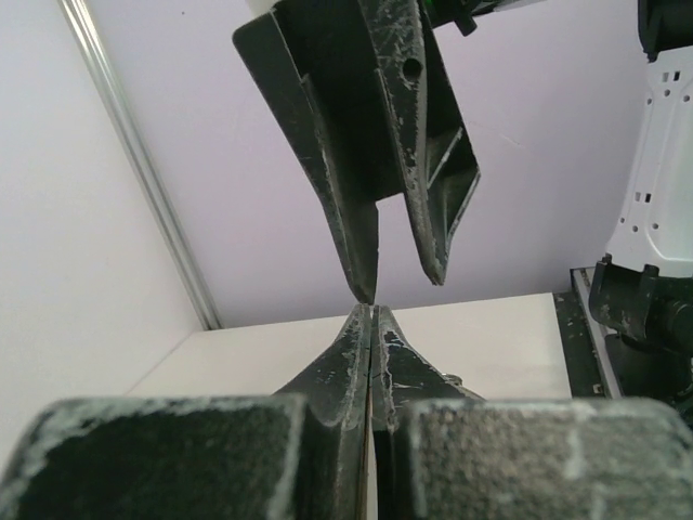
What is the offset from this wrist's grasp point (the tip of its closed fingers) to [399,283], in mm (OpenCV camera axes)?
(90, 25, 712)

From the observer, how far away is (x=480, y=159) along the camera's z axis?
73.2 centimetres

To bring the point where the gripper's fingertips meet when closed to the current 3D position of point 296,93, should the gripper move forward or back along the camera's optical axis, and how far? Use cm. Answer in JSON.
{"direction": "forward", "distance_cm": 3.9}

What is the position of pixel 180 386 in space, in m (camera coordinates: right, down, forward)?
(-0.273, 0.208, 0.786)

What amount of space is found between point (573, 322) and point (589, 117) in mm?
302

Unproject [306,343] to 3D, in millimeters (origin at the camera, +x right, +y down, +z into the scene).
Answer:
(-65, 141, 792)

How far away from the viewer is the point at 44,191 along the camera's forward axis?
2.409 feet

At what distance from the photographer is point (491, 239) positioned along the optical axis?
2.553 ft

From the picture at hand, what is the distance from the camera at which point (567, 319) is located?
0.64 m

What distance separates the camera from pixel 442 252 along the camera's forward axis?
0.17 metres

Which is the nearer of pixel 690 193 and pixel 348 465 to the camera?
pixel 348 465

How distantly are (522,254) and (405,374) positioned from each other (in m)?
0.74

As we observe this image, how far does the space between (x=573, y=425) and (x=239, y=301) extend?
98.5cm

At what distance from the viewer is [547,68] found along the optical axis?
2.153 ft

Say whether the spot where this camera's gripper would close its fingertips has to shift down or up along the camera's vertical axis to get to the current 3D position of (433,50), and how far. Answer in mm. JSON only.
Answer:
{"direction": "up", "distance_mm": 105}

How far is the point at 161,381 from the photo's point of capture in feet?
2.68

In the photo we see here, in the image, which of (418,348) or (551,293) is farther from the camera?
(551,293)

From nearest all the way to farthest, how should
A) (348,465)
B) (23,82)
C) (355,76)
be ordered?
(348,465), (355,76), (23,82)

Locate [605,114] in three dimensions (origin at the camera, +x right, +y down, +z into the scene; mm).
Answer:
(379, -213, 655)

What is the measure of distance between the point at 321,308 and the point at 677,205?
2.167 feet

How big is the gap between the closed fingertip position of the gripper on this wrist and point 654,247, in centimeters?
35.5

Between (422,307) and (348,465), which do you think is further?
(422,307)

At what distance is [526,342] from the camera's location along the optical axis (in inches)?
24.32

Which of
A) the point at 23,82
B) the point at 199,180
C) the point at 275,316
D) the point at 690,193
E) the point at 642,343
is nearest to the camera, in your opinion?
the point at 690,193

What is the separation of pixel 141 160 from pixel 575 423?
973 mm

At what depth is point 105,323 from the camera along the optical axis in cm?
80.0

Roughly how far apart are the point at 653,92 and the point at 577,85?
298mm
